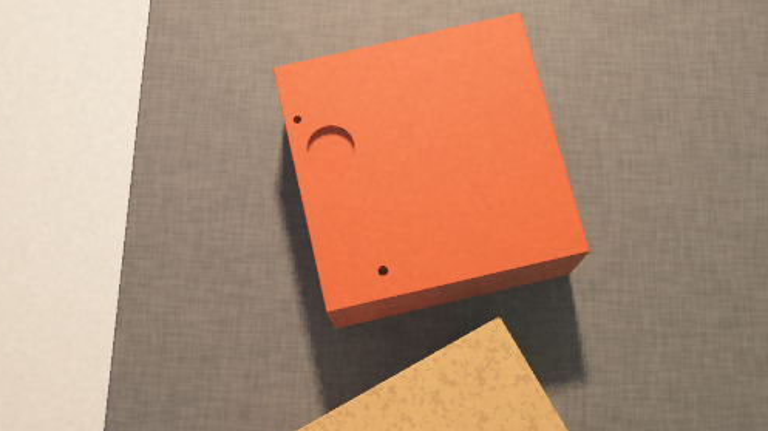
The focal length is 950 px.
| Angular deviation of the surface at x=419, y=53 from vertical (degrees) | 90 |
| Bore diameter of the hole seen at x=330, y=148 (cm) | 3.1 |
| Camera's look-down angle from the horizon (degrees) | 75 |
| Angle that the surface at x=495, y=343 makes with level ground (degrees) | 0 |
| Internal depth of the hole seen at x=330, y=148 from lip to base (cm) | 0.5 |
